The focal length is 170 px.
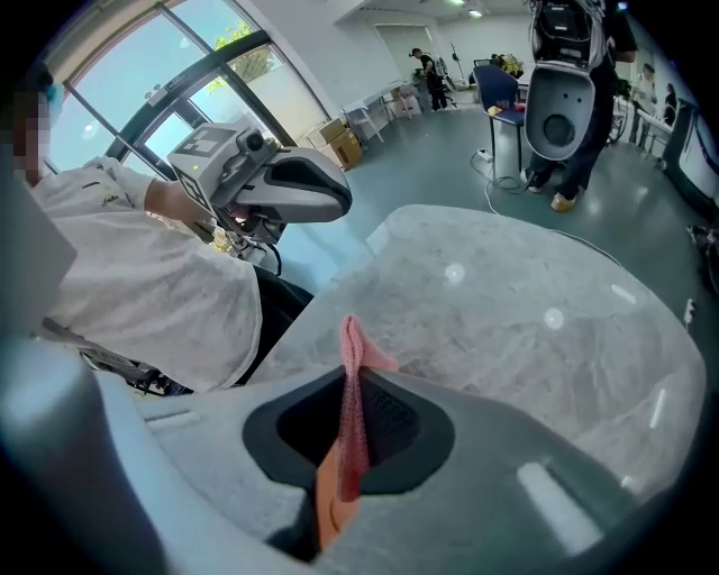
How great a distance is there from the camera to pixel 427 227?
0.795ft

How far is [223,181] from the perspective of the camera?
0.393 feet

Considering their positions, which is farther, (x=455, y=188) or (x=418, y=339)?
(x=455, y=188)

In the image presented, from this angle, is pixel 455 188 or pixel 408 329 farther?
pixel 455 188

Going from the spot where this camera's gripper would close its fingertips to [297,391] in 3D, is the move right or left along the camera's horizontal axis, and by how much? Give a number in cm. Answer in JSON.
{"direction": "left", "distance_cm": 1.9}

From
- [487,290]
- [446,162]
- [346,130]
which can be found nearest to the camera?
[487,290]

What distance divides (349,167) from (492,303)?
265.8cm

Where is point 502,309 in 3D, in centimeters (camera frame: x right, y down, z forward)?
(15.8, 2.8, 14.8)

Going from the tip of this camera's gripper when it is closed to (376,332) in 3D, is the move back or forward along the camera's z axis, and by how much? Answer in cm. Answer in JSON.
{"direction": "forward", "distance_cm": 10.1}

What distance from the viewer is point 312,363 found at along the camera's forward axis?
23.1 centimetres

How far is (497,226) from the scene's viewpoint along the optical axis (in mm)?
187

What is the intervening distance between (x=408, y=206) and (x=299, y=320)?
0.279 metres

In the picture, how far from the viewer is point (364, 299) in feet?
0.785

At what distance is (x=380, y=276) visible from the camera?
9.61 inches

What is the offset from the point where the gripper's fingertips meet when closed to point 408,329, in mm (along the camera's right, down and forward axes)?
(69, 1, 84)

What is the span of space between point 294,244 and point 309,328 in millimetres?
1828

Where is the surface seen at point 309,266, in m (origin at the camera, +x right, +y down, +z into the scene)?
(-0.450, -0.162, 1.625)

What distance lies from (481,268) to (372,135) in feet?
10.784

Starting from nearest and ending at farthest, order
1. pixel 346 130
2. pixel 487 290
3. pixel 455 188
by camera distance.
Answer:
pixel 487 290 < pixel 455 188 < pixel 346 130

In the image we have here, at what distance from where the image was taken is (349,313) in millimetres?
240

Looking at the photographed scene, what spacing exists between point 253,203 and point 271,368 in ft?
0.875

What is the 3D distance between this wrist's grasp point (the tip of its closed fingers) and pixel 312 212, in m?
0.119

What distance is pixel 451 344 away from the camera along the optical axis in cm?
16.1

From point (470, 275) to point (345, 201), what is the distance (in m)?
0.165

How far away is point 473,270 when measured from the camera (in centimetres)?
18.2

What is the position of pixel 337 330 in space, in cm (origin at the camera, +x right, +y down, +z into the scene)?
(-2.6, 6.8, 23.7)

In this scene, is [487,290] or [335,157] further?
[335,157]
